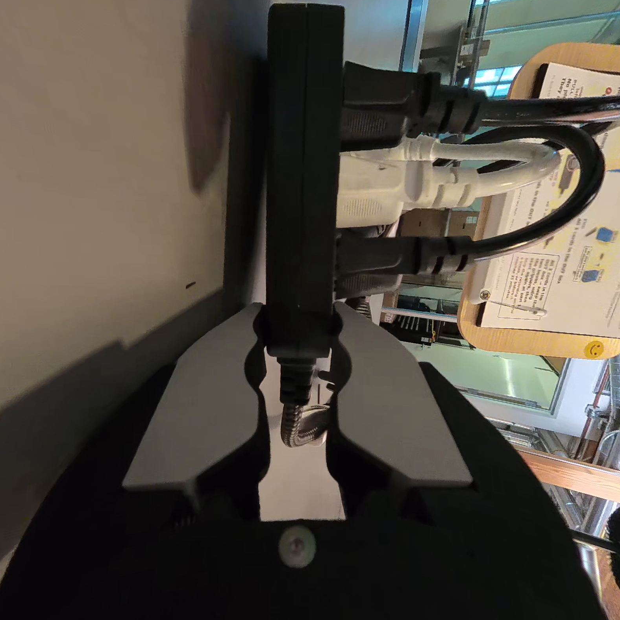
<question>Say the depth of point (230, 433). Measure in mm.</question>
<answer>71 millimeters</answer>
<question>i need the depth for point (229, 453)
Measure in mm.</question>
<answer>66 millimeters</answer>
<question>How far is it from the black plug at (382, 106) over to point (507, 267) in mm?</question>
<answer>356 millimeters</answer>
